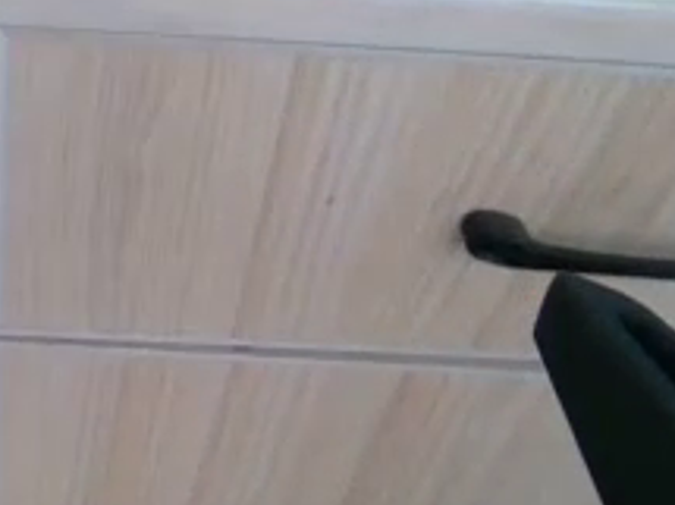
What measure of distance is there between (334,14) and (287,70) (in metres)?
0.02

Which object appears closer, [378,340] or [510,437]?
[378,340]

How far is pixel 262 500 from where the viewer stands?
0.46 m

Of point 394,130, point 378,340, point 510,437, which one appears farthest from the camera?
point 510,437

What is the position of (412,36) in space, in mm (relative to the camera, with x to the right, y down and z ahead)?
(19, -61, 316)

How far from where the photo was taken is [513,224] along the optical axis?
0.37 metres

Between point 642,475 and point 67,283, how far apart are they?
258 mm

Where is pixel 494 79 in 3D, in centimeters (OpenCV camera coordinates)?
(4.3, -5.0, 33.2)

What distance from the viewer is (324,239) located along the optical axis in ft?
1.19

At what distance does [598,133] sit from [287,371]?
134 mm

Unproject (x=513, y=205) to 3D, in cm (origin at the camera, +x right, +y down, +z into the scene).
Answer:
(5.4, -1.4, 36.6)

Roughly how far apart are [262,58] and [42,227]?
89 mm

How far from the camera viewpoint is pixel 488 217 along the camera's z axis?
363 mm

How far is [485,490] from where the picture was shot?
47.6 cm

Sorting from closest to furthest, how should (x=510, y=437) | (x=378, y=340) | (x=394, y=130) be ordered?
(x=394, y=130), (x=378, y=340), (x=510, y=437)

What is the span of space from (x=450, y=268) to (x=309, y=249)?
5.1 centimetres

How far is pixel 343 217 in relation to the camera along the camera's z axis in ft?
1.17

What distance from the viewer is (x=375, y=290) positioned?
38.1cm

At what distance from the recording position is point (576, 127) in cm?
35.0

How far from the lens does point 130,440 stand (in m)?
0.41

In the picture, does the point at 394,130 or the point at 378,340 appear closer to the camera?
the point at 394,130
